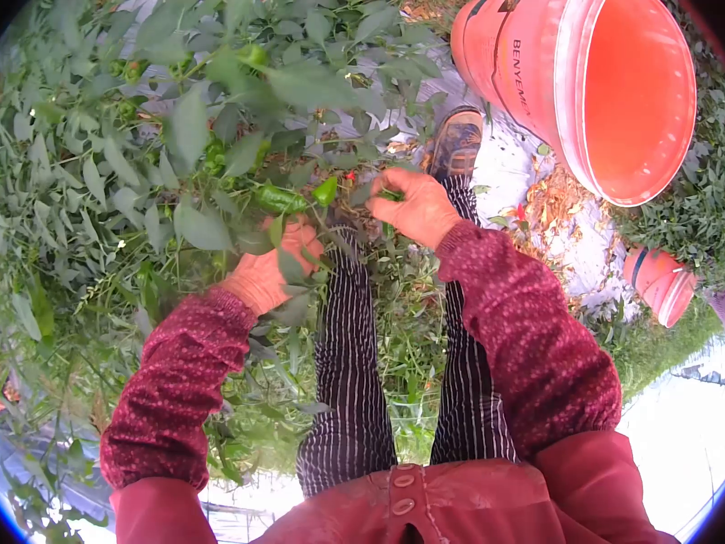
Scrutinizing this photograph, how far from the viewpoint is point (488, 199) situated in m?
0.602

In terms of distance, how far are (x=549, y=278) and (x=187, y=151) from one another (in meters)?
0.319

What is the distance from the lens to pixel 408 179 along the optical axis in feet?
0.960

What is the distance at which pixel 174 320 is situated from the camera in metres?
0.224

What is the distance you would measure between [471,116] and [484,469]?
48.7cm

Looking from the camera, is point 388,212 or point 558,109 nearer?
point 558,109

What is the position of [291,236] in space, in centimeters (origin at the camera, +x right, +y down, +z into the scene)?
(-7.9, -3.9, 30.3)

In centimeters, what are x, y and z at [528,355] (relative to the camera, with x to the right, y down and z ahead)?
(14.9, 7.4, 21.0)

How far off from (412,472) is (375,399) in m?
0.261

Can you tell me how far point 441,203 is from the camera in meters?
0.279

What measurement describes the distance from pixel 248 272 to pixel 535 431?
1.058 feet

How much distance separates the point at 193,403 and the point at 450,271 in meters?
0.280

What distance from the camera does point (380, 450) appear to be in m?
0.378

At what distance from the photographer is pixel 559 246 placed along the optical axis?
715mm

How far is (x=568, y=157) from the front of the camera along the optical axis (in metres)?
0.217

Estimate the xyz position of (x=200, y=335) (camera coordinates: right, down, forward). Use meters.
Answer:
(-0.147, 0.057, 0.219)

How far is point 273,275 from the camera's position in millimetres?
289

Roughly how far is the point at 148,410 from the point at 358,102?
450 millimetres

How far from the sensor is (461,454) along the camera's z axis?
11.88 inches
